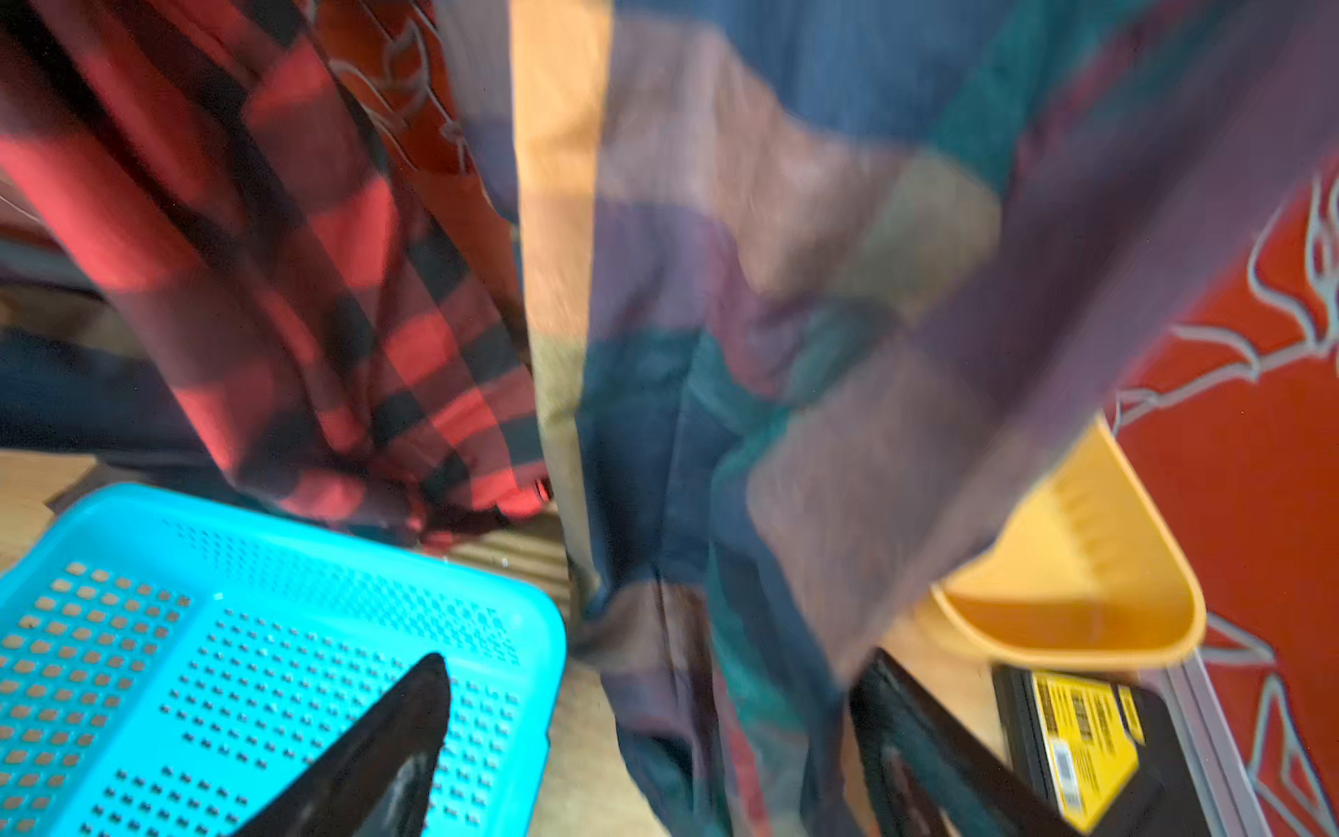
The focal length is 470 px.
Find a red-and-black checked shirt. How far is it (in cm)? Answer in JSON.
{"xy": [192, 155], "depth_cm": 15.8}
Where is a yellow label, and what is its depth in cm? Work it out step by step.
Position in the image: (1090, 748)
Endpoints: (1046, 756), (1129, 735)
Span in the image = √((1129 − 1046)² + (756 − 735)²) = 86 px
Physical span ≈ 5.4 cm
Depth = focal length × physical span / span in the image = 470 × 5.4 / 86 = 29.5 cm
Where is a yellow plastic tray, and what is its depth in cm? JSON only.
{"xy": [1081, 594], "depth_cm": 34.6}
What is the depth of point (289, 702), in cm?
33.1
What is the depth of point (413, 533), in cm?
32.0
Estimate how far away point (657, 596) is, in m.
0.314
